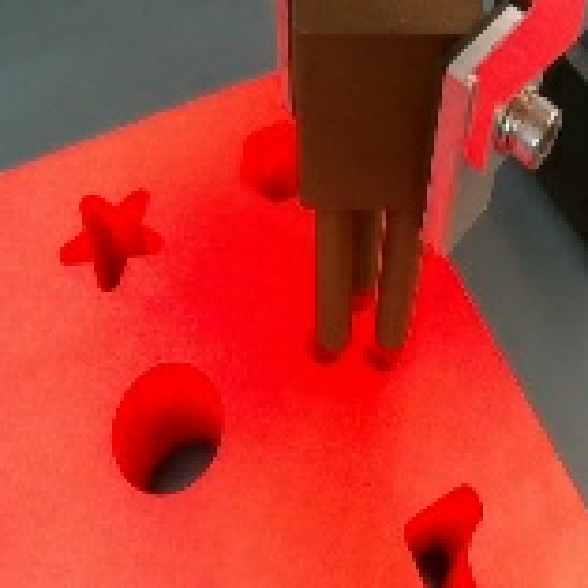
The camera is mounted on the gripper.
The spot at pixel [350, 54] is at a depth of 0.12 meters.
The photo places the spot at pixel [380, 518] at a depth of 0.18 meters.
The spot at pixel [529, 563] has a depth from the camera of 0.17 meters.
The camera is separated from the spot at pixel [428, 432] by 0.19 meters.
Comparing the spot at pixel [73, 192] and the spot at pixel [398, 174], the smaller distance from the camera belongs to the spot at pixel [398, 174].
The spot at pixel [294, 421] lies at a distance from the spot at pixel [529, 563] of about 0.08 meters.
